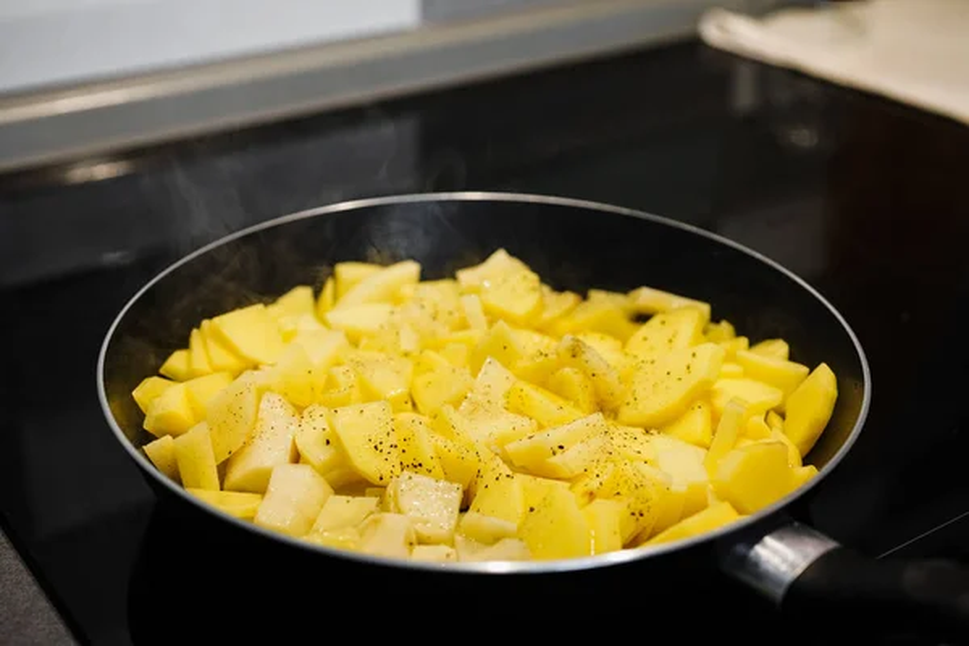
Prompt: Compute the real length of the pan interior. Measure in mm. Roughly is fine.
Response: approx. 260 mm

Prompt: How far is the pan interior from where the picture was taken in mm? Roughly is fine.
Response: approx. 608 mm

